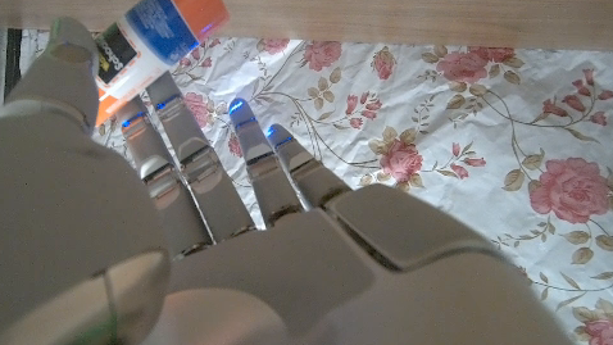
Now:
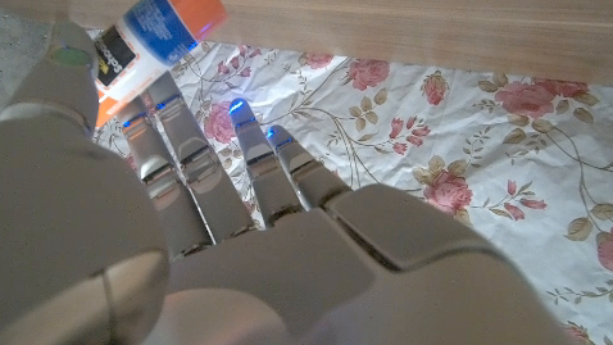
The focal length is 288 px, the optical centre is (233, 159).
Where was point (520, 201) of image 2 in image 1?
[463, 161]
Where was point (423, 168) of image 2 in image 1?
[378, 140]
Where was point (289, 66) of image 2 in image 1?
[248, 53]
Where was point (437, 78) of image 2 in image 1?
[385, 54]
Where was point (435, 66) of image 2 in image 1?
[382, 42]
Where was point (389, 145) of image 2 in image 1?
[346, 121]
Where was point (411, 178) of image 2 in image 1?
[367, 150]
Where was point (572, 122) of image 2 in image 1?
[503, 84]
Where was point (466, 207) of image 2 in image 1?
[417, 171]
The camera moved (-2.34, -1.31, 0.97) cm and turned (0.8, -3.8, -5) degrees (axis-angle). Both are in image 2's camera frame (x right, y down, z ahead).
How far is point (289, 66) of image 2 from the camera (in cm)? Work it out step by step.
Match in image 1: (248, 53)
Lens distortion: small, but non-square pixels can throw off triangulation
Estimated depth ≈ 52.3 cm
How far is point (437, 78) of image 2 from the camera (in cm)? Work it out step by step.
Match in image 1: (385, 54)
Lens distortion: small, but non-square pixels can throw off triangulation
Estimated depth ≈ 43.9 cm
